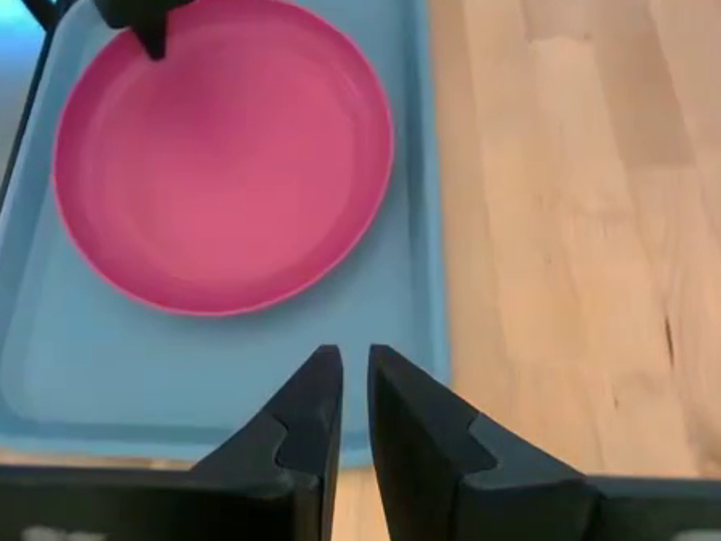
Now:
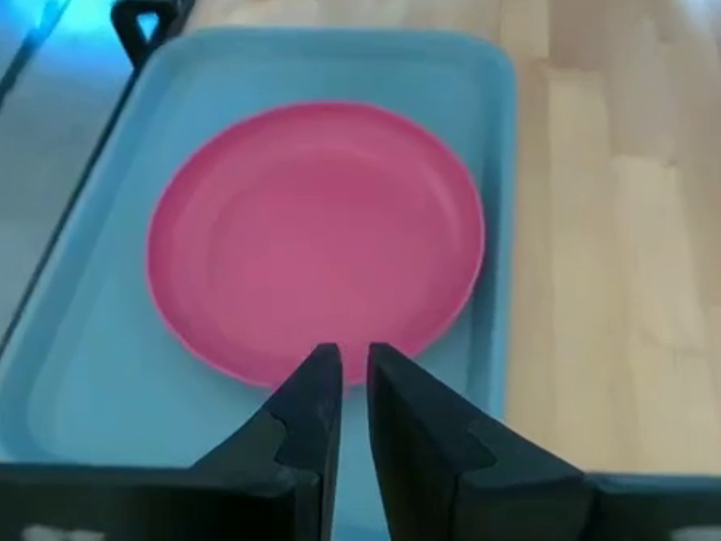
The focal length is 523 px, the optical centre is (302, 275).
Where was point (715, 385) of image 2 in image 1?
[642, 242]
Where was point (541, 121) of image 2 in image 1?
[457, 18]
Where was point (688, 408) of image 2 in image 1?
[619, 267]
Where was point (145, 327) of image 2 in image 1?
[99, 288]
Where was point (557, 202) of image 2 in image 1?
[480, 95]
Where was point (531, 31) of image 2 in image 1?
out of view
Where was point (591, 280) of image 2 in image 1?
[519, 165]
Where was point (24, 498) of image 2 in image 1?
on the gripper
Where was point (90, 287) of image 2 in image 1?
[40, 259]
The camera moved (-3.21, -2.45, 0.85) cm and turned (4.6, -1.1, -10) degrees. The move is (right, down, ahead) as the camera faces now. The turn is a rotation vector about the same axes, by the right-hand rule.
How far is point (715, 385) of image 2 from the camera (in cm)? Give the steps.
Same point in image 1: (642, 242)
Lens distortion: small
Corrected for the turn = (642, 242) rotated by (-4.6, 1.1, 10) degrees = (654, 345)
Disparity in x = 654 - 715 = -61 px
Pixels from centre = 654 - 302 = 352 px
Depth = (focal length * move right - pixels from centre * move ahead) / disparity = (523 * (-3.21) - 352 * 0.85) / (-61) = (-1678.83 - 299.2) / (-61) = -1978.03 / (-61) = 32.4 cm
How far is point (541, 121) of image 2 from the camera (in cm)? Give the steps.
Same point in image 1: (457, 18)
Lens distortion: small
Corrected for the turn = (457, 18) rotated by (-4.6, 1.1, 10) degrees = (500, 97)
Disparity in x = 500 - 541 = -41 px
Pixels from centre = 500 - 302 = 198 px
Depth = (focal length * move right - pixels from centre * move ahead) / disparity = (523 * (-3.21) - 198 * 0.85) / (-41) = (-1678.83 - 168.3) / (-41) = -1847.13 / (-41) = 45.1 cm
